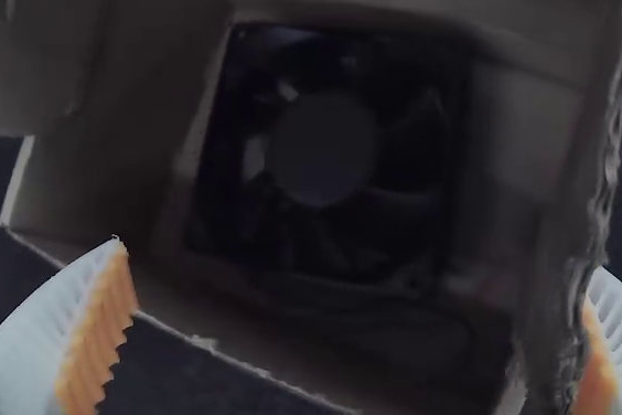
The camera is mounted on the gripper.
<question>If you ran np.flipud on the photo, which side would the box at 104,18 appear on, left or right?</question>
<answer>Left</answer>
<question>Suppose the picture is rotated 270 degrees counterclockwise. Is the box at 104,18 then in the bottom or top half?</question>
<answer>Top</answer>
